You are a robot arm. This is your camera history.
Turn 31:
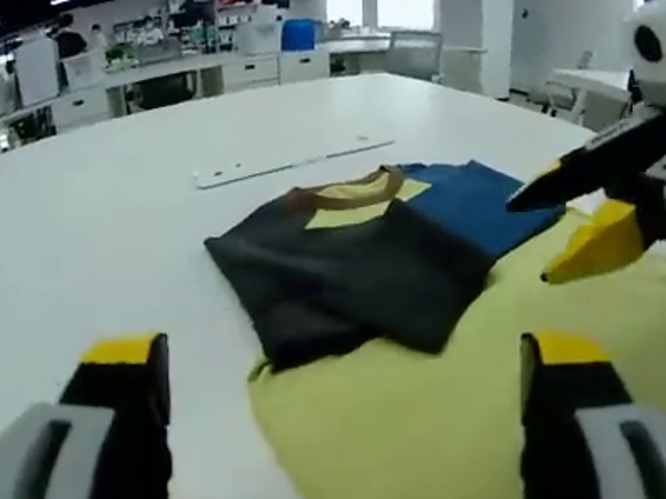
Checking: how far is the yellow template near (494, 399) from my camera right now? 17.4 cm
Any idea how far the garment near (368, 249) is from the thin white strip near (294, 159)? 23.4 cm
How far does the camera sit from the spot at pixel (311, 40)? 232.7 cm
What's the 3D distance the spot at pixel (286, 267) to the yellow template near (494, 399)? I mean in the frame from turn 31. 17.4 cm
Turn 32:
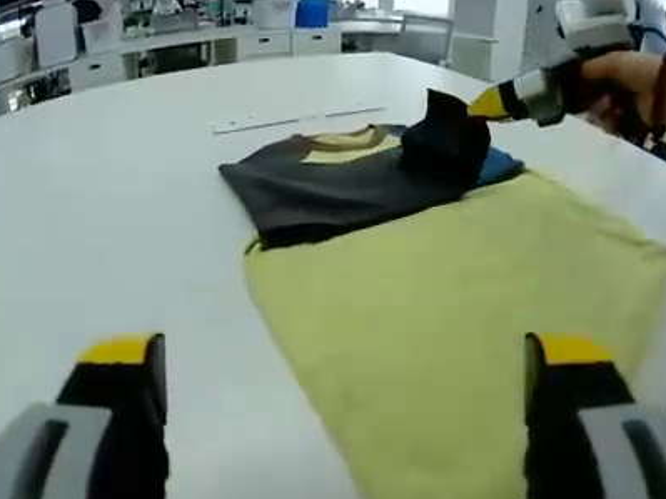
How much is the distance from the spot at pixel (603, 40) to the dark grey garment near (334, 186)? 29.5 cm
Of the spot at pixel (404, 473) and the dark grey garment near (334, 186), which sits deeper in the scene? the dark grey garment near (334, 186)
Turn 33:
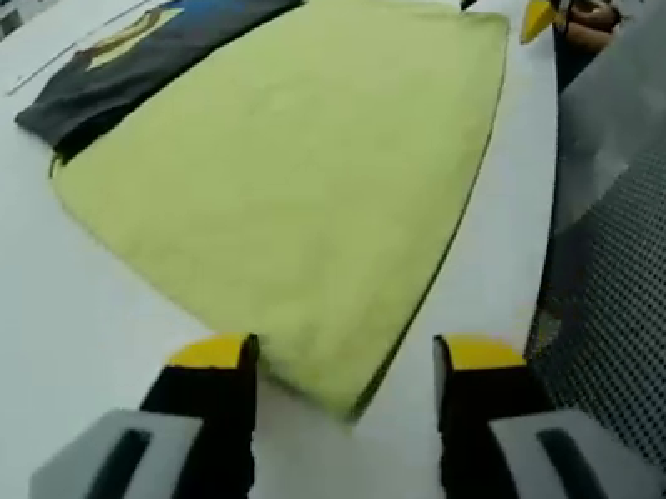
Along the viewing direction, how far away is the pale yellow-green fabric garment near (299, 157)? 18.7 cm
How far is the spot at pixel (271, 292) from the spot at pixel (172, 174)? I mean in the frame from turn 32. 23.0 cm
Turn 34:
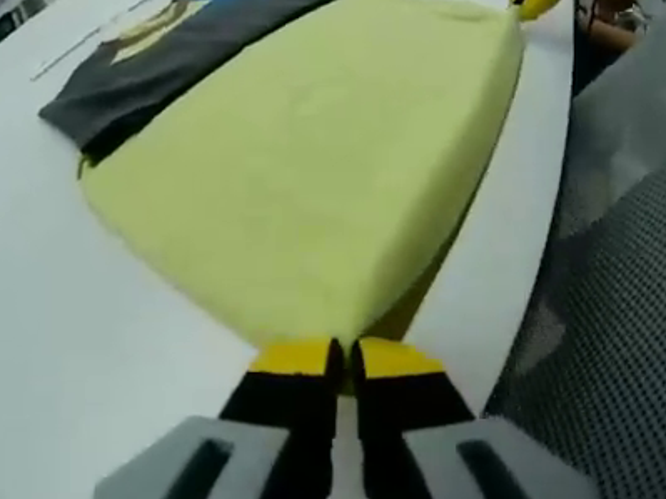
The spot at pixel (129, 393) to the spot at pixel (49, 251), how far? 11.8 cm
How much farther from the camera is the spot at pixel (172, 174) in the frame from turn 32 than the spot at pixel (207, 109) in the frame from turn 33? 16.2 cm
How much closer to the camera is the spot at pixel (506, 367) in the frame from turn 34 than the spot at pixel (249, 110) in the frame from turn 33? 7.3 cm
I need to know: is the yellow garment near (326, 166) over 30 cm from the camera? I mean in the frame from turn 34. no
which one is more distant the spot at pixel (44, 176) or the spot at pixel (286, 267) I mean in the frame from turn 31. the spot at pixel (44, 176)
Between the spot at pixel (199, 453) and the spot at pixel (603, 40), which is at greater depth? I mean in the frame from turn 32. the spot at pixel (603, 40)
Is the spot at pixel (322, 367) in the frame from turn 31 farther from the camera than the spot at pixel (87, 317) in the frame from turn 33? yes
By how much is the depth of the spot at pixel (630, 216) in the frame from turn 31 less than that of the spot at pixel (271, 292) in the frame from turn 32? 13.5 cm
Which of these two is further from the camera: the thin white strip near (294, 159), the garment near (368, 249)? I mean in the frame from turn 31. the thin white strip
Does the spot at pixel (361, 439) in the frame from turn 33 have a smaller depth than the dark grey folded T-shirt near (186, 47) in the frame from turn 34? yes
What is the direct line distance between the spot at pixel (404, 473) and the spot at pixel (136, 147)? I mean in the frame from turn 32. 50.5 cm
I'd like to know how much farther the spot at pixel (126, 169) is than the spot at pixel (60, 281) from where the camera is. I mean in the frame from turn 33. 4.0 cm
